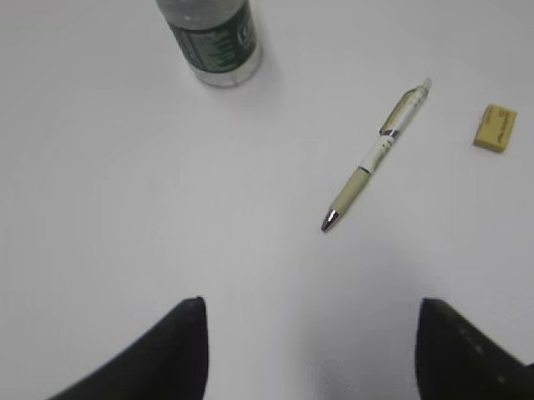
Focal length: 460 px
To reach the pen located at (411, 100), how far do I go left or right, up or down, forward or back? right by 8.0 cm, up by 2.3 cm, forward by 25.7 cm
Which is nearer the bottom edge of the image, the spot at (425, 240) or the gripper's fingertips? the gripper's fingertips
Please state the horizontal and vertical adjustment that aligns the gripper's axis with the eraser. right by 14.0 cm, up by 0.8 cm
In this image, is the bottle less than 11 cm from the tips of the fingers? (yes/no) no
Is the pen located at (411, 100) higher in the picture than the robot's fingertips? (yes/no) yes
